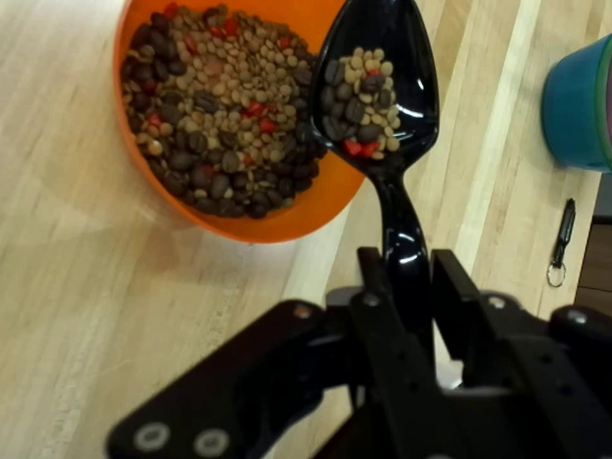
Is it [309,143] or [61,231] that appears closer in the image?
[61,231]

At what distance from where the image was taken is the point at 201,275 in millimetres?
222

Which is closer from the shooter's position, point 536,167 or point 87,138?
point 87,138

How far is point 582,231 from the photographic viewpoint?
45.6 cm

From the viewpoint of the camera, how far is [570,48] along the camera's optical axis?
42.0 cm

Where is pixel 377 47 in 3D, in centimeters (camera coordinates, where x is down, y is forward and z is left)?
(-6.6, 16.8, -2.6)

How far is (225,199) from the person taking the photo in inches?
7.93

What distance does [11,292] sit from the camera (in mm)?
181

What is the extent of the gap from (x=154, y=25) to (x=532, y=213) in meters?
0.34

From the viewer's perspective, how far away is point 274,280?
9.69 inches

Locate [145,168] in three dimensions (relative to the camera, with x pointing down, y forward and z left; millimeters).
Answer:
(-21, 160, 54)

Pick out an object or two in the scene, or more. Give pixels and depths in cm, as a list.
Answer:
- table (43,306): 18.6 cm
- orange bowl (334,192): 21.9 cm
- black spoon (389,174): 17.0 cm

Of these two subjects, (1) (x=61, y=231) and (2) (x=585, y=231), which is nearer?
(1) (x=61, y=231)

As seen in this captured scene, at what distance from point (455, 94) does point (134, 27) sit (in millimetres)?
225

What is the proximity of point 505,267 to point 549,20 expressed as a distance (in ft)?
0.72

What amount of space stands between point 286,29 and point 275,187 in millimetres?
77

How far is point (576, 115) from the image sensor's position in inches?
14.30

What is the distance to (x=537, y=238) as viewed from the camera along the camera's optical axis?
0.41m
